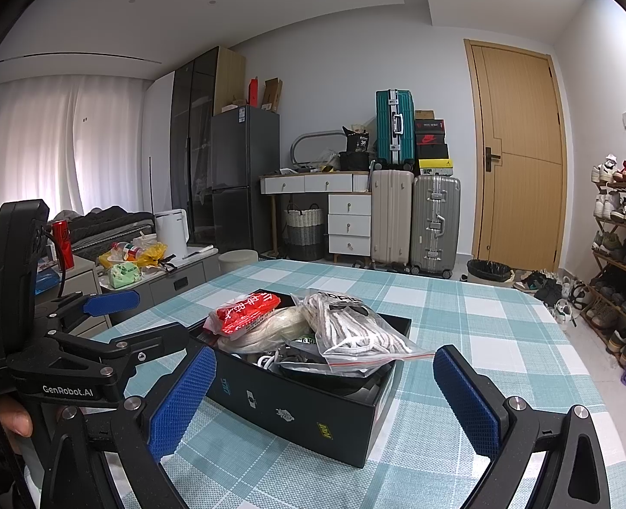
the spot at pixel column 124, row 116 depth (metres):
2.58
the black box seen at column 294, row 401 z distance from camera (metres):
0.15
the spot at pixel column 504, row 167 z distance from camera (metres):
1.75
